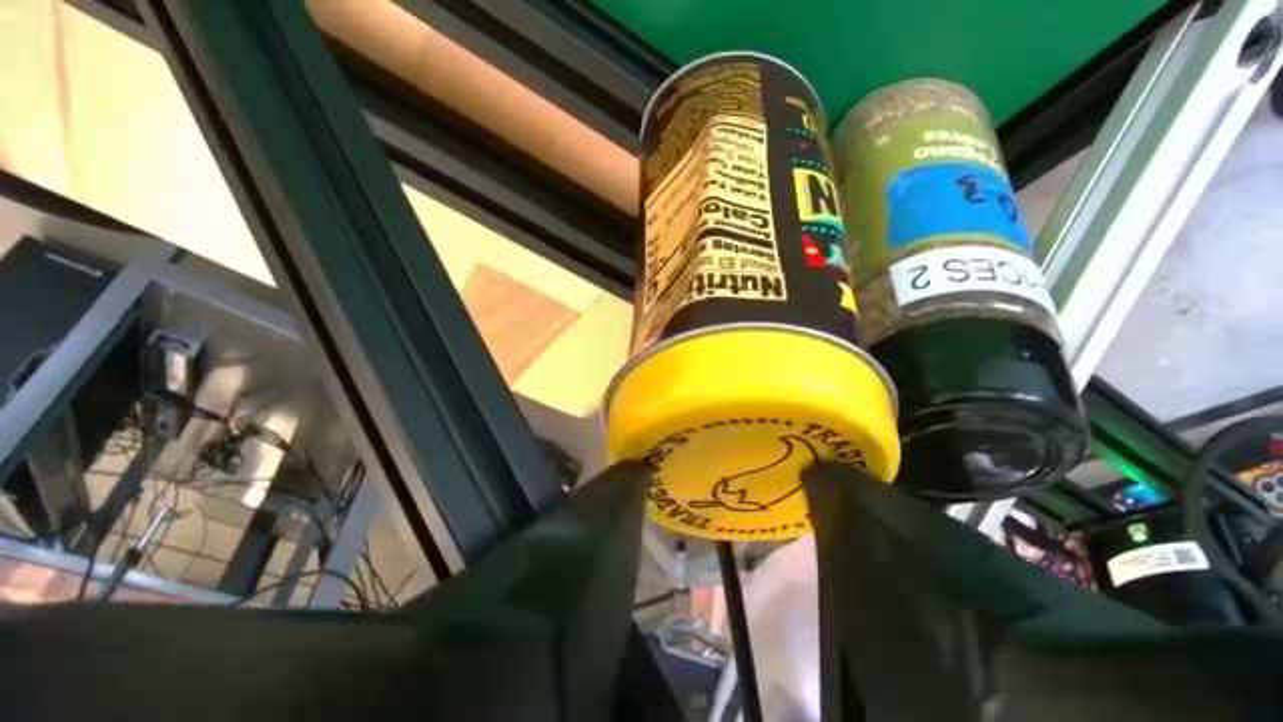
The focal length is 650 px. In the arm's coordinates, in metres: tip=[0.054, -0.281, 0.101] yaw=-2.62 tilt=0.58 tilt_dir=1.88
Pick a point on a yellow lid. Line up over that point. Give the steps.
Yellow lid: at (752, 472)
Going straight down, the gripper lands at: (707, 480)
Offset right in the image ≈ 0.007 m
Offset up in the image ≈ 0.006 m
Image right, in the arm's axes = (cos(yaw), sin(yaw)) = (cos(-2.62), sin(-2.62)) = (-0.867, -0.498)
Image up, in the arm's axes = (-sin(yaw), cos(yaw)) = (0.498, -0.867)
Move = offset right · image right + offset up · image up = 0.007 · (-0.867, -0.498) + 0.006 · (0.498, -0.867) = (-0.003, -0.009) m
Target = tip + move = (0.054, -0.281) + (-0.003, -0.009) = (0.051, -0.290) m
Length of the move = √((-0.003)² + (-0.009)²) = 0.009 m
Lined up before the move (within 0.02 m)? 0.009 < 0.02, so yes
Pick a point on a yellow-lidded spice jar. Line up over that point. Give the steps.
Yellow-lidded spice jar: at (746, 283)
Going straight down, the gripper lands at: (707, 480)
Offset right in the image ≈ 0.002 m
Offset up in the image ≈ 0.024 m
Image right, in the arm's axes = (cos(yaw), sin(yaw)) = (cos(-2.62), sin(-2.62)) = (-0.867, -0.498)
Image up, in the arm's axes = (-sin(yaw), cos(yaw)) = (0.498, -0.867)
Move = offset right · image right + offset up · image up = 0.002 · (-0.867, -0.498) + 0.024 · (0.498, -0.867) = (0.010, -0.022) m
Target = tip + move = (0.054, -0.281) + (0.010, -0.022) = (0.064, -0.303) m
Length of the move = √(0.010² + (-0.022)²) = 0.024 m
Lined up before the move (within 0.02 m)? 0.024 ≥ 0.02, so no
